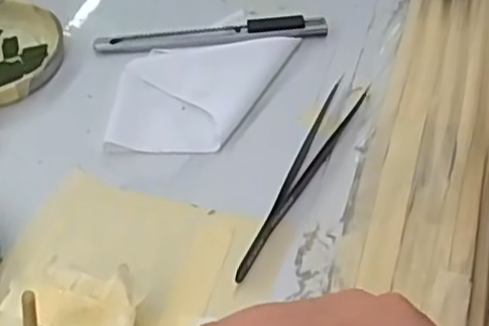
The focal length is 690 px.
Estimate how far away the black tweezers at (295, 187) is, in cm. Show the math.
Edge pixels: (365, 88), (234, 279)
Real span parallel to the image plane ≈ 10.7 cm
Span in the image = sqrt((365 - 234)^2 + (279 - 88)^2) = 232 px
Depth = focal length * real span / span in the image = 690 * 10.7 / 232 = 31.8 cm
